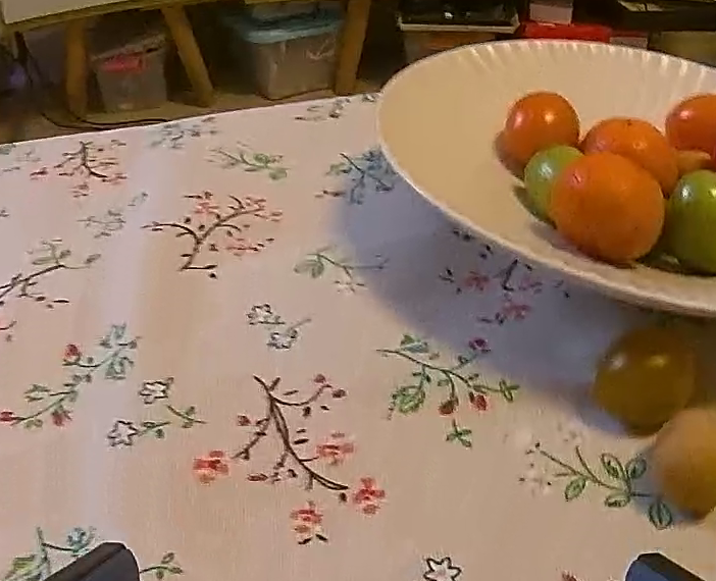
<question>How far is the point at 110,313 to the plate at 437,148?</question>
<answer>That's roughly 132 mm.</answer>
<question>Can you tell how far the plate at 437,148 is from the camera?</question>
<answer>Looks like 280 mm.</answer>
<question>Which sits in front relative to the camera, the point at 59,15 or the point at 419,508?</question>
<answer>It looks like the point at 419,508 is nearer.</answer>
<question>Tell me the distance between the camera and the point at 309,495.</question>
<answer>Depth: 198 mm.</answer>
